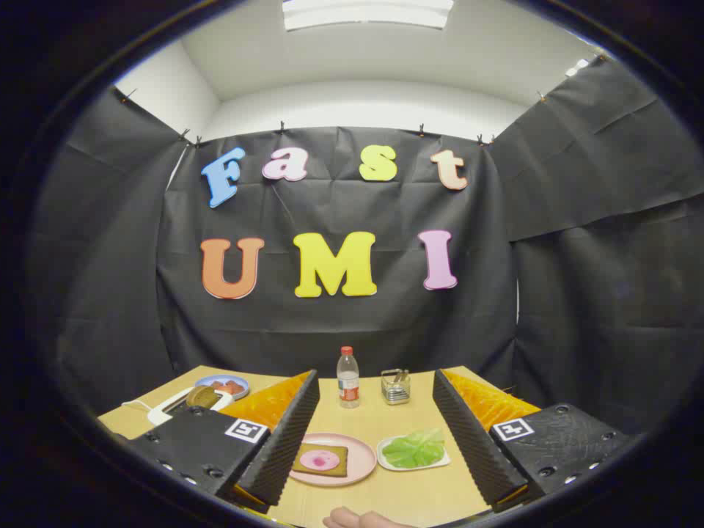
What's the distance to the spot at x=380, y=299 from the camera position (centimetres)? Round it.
100 centimetres

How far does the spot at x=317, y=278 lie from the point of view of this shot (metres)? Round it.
1.01 metres

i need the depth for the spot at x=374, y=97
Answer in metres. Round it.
1.17 metres

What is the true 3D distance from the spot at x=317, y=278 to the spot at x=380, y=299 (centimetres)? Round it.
29 centimetres

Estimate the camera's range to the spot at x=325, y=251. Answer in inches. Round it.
40 inches

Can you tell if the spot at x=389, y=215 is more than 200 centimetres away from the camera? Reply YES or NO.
NO

